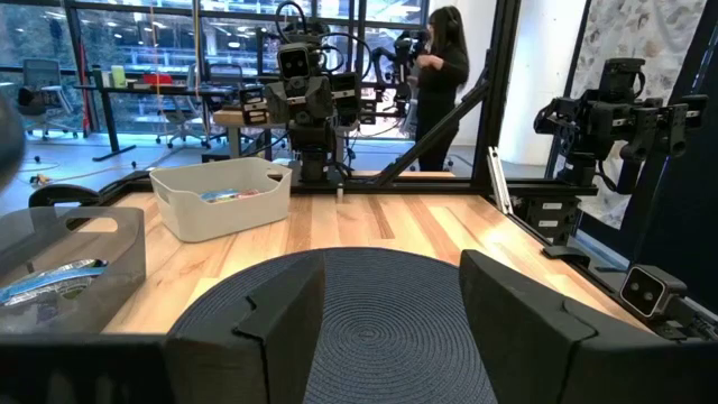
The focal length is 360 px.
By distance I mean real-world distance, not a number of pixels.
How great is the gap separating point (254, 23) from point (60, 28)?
78.96 inches

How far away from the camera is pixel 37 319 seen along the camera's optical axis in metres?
0.31

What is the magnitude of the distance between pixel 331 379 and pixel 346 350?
3.6cm

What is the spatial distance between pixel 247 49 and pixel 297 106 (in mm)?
3689

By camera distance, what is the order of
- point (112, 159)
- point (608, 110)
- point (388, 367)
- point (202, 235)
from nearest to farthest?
1. point (388, 367)
2. point (202, 235)
3. point (608, 110)
4. point (112, 159)

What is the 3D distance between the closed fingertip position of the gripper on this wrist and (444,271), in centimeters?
39.3

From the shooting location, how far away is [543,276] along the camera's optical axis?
485mm

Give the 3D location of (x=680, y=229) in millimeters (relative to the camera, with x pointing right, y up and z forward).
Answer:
(1579, -117, 1779)

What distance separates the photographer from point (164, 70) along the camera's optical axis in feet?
12.57

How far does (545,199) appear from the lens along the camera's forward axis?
80.6cm

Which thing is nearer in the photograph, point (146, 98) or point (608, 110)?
point (608, 110)

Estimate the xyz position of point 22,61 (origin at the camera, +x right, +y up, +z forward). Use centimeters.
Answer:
(-357.1, 152.5, 379.7)

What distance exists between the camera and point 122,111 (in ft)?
13.04

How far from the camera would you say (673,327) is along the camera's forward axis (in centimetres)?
39.3

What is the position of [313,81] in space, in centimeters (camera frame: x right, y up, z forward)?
(-7.4, 19.1, 55.7)

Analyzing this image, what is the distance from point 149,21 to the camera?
12.148 ft

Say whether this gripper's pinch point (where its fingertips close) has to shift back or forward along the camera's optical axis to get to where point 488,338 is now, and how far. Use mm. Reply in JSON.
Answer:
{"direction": "back", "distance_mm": 23}

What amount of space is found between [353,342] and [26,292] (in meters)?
0.31

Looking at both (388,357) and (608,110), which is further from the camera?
(608,110)

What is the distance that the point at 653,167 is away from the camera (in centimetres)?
193.8

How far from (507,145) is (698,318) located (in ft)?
13.39

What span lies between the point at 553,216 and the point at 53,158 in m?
4.38

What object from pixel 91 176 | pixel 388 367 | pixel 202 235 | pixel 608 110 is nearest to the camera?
pixel 388 367

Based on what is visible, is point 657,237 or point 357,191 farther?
point 657,237

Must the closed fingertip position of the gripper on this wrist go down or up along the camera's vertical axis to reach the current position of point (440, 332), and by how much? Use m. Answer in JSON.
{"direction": "down", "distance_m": 0.109}

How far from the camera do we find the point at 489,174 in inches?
30.52

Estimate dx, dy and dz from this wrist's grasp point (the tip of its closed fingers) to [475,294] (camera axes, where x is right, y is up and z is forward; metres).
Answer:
(0.019, -0.004, -0.017)
